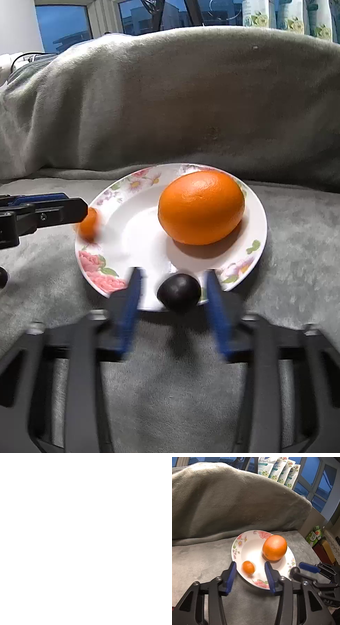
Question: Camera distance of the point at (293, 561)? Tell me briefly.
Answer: 0.204 m, roughly.

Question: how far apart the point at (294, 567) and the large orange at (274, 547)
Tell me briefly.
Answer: They're about 0.067 m apart.

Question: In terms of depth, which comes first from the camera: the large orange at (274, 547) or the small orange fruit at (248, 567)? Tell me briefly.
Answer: That would be the small orange fruit.

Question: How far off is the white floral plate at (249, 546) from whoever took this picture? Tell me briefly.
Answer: The white floral plate at (249, 546) sits about 0.218 m away.

